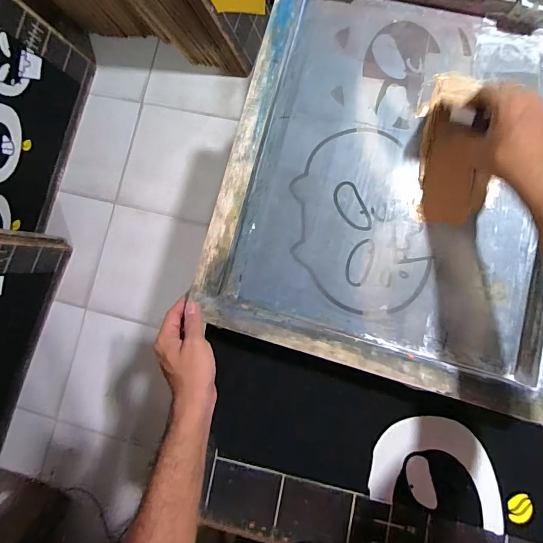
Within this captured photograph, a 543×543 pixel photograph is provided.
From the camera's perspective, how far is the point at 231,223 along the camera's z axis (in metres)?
0.49

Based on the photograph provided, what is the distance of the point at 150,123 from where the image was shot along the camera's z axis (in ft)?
4.45

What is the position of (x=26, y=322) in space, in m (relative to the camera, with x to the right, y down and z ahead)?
(-0.856, 0.166, 1.341)

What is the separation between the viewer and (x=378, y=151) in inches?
20.28

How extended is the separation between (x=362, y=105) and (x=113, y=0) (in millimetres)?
1152

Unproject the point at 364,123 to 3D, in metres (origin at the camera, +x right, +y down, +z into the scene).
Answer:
(0.138, -0.220, 0.517)

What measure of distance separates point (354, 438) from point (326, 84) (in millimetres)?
525

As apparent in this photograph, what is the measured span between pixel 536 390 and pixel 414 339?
5.50 inches

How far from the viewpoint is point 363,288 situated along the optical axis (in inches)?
20.25

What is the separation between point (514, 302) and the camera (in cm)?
49.9

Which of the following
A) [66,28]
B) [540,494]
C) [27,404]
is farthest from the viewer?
[27,404]

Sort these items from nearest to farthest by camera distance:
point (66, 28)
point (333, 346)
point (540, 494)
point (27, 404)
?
1. point (333, 346)
2. point (540, 494)
3. point (66, 28)
4. point (27, 404)

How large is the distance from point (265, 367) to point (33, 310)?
1.12 metres

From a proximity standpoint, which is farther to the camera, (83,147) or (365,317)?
(83,147)

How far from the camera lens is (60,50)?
1195mm

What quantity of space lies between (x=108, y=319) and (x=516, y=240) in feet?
4.37

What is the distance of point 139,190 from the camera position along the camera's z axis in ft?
4.54

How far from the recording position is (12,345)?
1.32 m

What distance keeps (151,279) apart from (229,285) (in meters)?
0.98

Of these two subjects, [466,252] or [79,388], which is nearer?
[466,252]

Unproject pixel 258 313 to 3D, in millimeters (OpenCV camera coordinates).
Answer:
(-17, 49, 487)

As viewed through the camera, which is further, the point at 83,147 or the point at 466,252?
the point at 83,147

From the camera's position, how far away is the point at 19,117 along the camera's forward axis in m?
1.14
